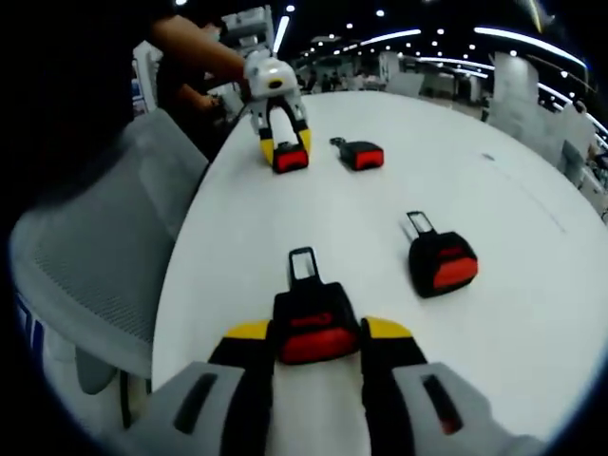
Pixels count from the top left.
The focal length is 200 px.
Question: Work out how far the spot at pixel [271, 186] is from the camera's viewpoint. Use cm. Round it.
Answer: I'd estimate 27 cm.

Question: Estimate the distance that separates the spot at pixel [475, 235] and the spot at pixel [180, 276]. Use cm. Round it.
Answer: My estimate is 32 cm.

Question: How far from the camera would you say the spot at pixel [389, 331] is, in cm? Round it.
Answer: About 8 cm.

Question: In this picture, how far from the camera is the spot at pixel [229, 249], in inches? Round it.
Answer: It's roughly 8 in from the lens.

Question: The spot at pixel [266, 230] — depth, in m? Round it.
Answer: About 0.21 m.

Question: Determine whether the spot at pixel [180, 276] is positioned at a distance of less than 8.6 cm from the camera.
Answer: No.

